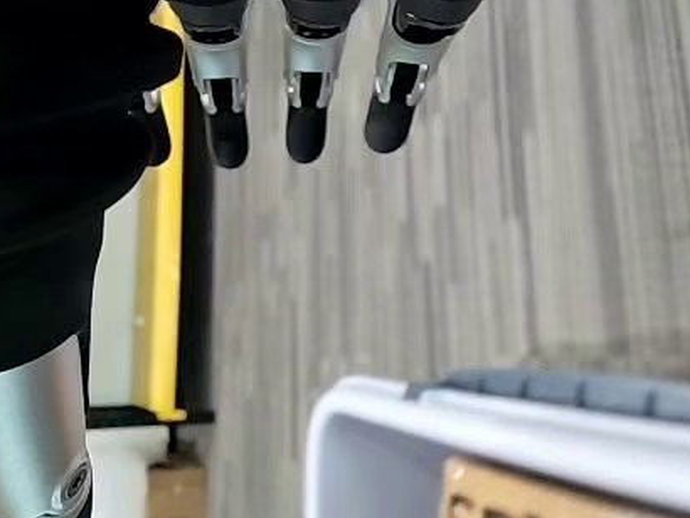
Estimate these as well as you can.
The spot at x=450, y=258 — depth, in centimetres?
81.7 centimetres, roughly.

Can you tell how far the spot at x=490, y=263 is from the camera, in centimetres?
Somewhere near 76.2 centimetres.

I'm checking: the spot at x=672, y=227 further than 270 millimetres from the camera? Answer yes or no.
yes

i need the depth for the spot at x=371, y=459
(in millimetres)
That's 386 millimetres.

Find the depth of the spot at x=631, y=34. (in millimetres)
It's about 633 millimetres away.

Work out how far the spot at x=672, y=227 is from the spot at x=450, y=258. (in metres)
The distance is about 0.290 metres.

